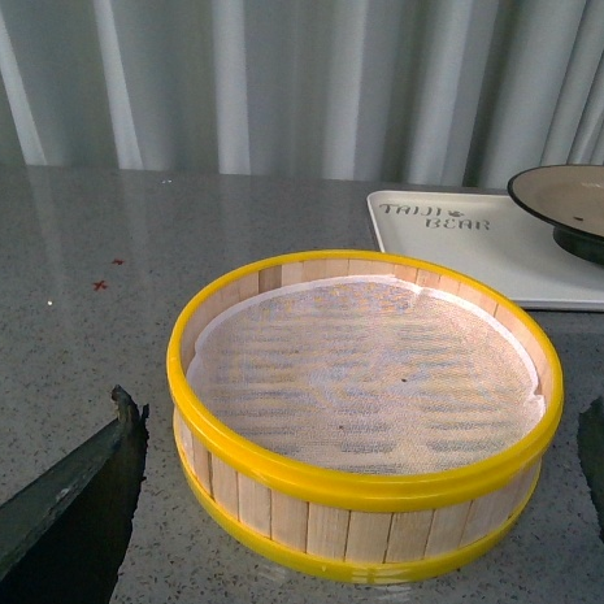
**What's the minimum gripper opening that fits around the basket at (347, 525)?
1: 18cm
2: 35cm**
1

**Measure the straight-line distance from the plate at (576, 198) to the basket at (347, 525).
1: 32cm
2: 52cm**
2

